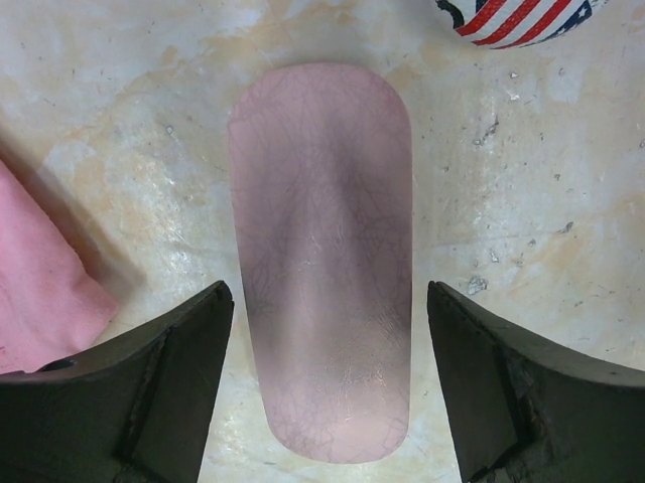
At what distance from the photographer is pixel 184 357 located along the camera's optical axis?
0.332 feet

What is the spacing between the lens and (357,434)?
0.511ft

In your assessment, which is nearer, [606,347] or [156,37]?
[156,37]

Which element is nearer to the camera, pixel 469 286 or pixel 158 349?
pixel 158 349

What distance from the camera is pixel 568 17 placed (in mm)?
111

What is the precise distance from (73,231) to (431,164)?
15.0 centimetres

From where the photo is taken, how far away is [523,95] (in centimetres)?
14.4

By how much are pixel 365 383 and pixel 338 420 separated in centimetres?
2.0

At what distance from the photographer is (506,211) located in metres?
0.16

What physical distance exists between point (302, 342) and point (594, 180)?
0.428 ft

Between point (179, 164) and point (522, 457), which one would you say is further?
point (179, 164)

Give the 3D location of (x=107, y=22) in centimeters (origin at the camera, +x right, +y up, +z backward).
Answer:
(-7.7, 7.7, -13.6)

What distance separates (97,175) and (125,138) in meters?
0.02

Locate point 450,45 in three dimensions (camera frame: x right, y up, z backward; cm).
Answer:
(4.4, 7.0, -13.8)

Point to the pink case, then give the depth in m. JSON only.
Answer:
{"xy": [323, 252], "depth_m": 0.126}

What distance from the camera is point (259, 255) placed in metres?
0.13

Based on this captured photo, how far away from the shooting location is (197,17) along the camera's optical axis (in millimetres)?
136

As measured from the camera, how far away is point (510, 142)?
0.491ft
